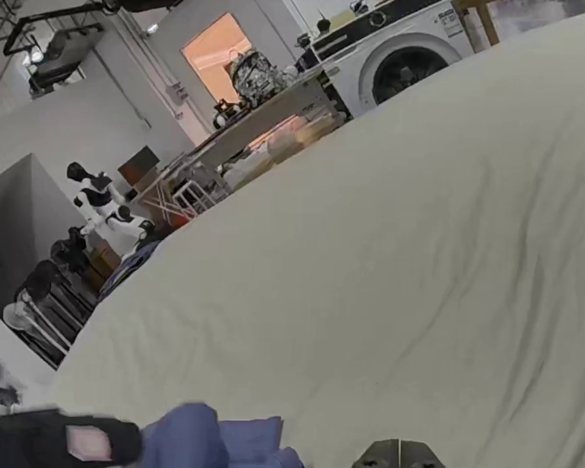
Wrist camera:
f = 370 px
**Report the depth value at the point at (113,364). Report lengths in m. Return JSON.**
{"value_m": 0.743}

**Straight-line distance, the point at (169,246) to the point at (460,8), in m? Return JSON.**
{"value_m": 1.456}

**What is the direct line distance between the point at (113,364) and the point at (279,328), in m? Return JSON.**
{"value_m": 0.518}

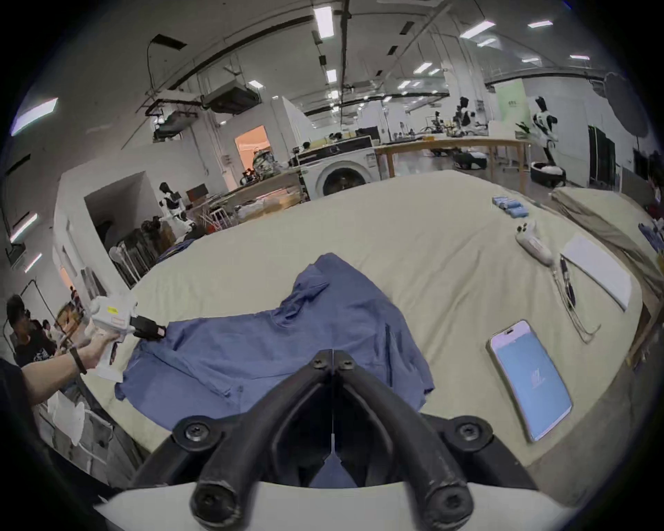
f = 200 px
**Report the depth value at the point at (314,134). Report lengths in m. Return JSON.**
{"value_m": 7.111}

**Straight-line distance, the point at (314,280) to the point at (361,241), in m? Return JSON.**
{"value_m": 0.184}

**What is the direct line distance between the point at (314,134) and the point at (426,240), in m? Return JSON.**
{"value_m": 8.710}

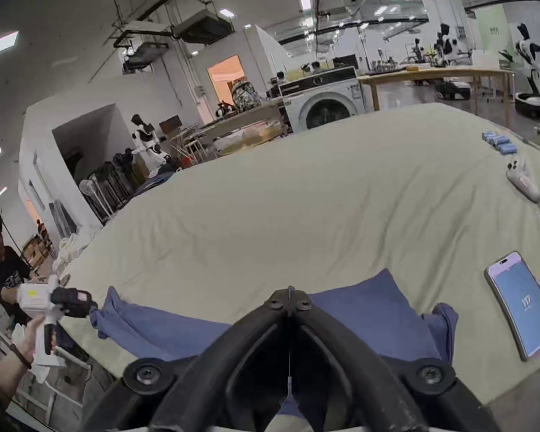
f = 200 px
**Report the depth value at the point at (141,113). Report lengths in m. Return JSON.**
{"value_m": 4.412}

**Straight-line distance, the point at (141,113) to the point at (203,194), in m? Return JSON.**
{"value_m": 5.576}

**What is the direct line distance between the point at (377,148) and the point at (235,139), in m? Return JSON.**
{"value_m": 1.888}

